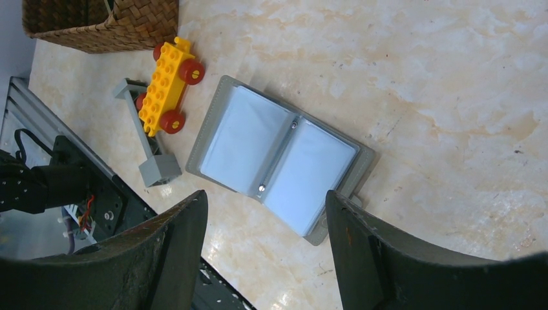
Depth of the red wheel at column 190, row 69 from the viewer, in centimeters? 30.2
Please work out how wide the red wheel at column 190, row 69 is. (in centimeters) 2.7
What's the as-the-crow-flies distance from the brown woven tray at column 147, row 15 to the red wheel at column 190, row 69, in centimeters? 8.2
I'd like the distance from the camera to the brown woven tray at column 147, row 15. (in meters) 0.310
